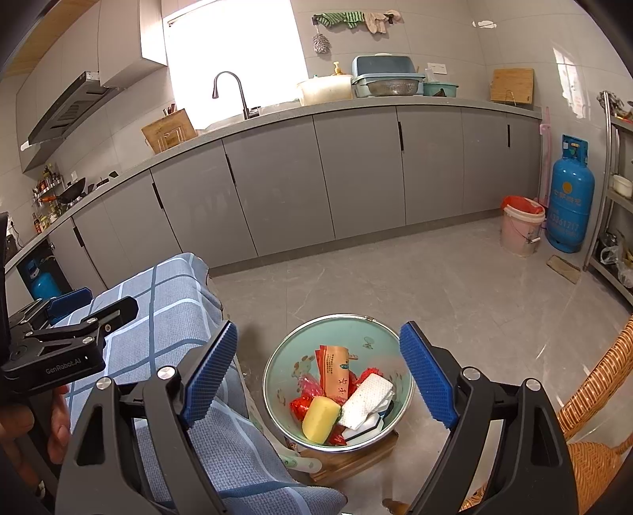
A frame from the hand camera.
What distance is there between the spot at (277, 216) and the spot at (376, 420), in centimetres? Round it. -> 104 centimetres
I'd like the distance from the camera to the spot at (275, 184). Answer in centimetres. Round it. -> 111 centimetres
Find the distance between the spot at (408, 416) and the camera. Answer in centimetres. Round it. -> 54 centimetres
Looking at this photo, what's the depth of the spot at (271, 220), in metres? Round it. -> 1.20 metres
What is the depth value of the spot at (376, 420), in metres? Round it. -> 0.31 metres
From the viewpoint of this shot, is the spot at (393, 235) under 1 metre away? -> no
